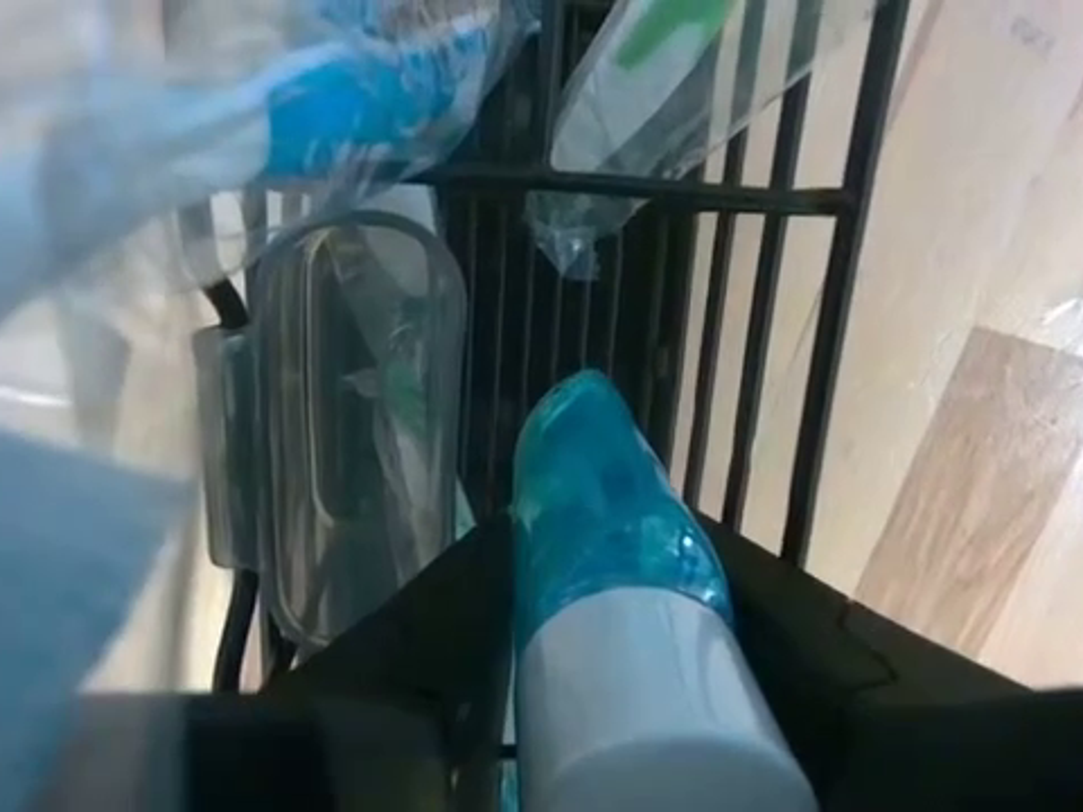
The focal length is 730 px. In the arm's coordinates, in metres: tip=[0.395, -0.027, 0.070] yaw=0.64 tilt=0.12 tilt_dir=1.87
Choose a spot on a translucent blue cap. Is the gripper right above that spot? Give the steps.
Translucent blue cap: at (610, 524)
Spot straight below the gripper: (597, 540)
Offset right in the image ≈ -0.002 m
Offset up in the image ≈ 0.013 m
Image right, in the arm's axes = (cos(yaw), sin(yaw)) = (cos(0.64), sin(0.64)) = (0.802, 0.597)
Image up, in the arm's axes = (-sin(yaw), cos(yaw)) = (-0.597, 0.802)
Move = offset right × image right + offset up × image up = -0.002 × (0.802, 0.597) + 0.013 × (-0.597, 0.802) = (-0.009, 0.009) m
Goal = tip + move = (0.395, -0.027) + (-0.009, 0.009) = (0.386, -0.018) m
Distance to move = √((-0.009)² + 0.009²) = 0.013 m
Lined up (within 0.02 m)? 0.013 < 0.02, so yes
